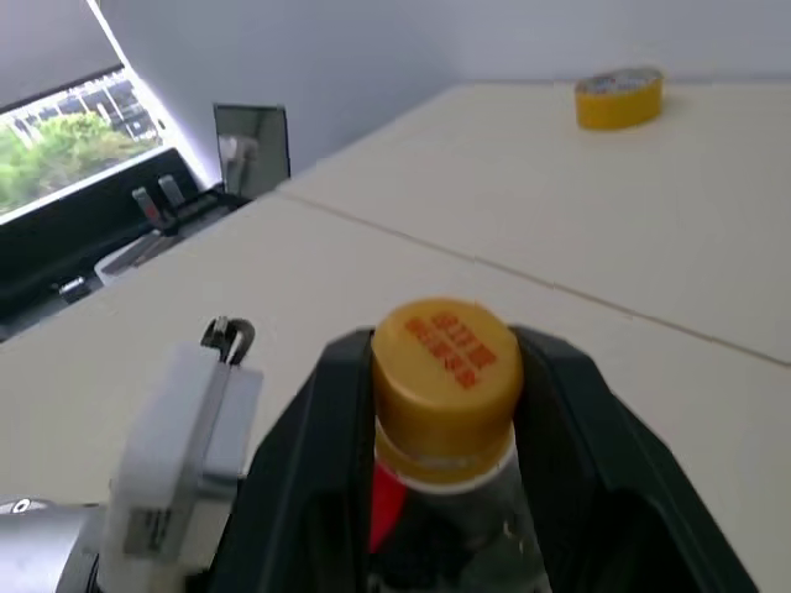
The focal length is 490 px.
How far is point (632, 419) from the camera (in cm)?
6.7
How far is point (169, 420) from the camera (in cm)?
8.7
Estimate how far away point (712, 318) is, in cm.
26.9
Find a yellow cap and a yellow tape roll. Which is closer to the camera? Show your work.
Yellow cap: at (446, 357), depth ≈ 8.3 cm
Yellow tape roll: at (619, 99), depth ≈ 48.0 cm
Compare the depths: 8.3 < 48.0
Answer: yellow cap
